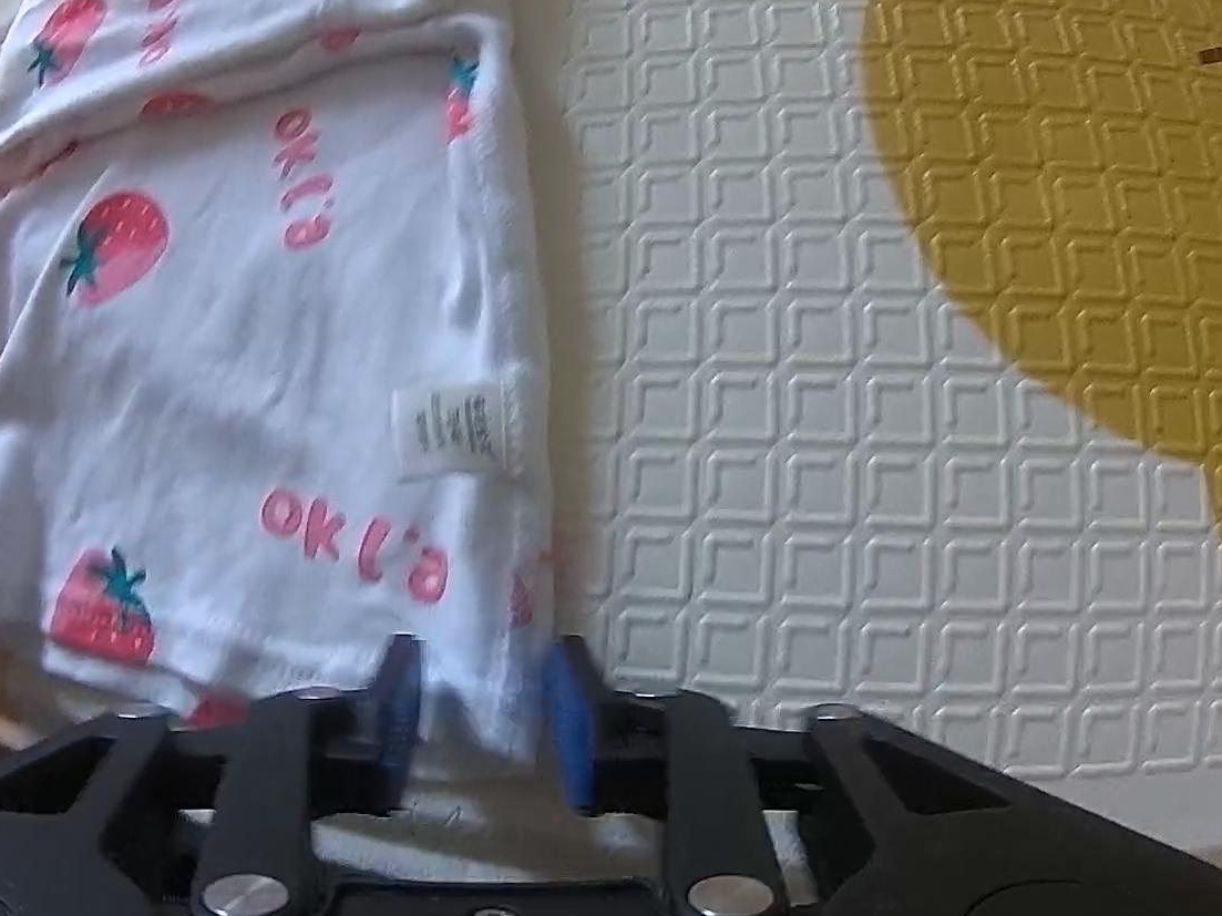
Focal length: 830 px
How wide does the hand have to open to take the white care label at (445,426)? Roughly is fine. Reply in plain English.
About 0.02 m across.
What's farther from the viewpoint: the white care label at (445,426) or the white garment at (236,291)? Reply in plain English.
The white garment, I'd say.
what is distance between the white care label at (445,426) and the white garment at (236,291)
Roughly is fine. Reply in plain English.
About 0.08 m.
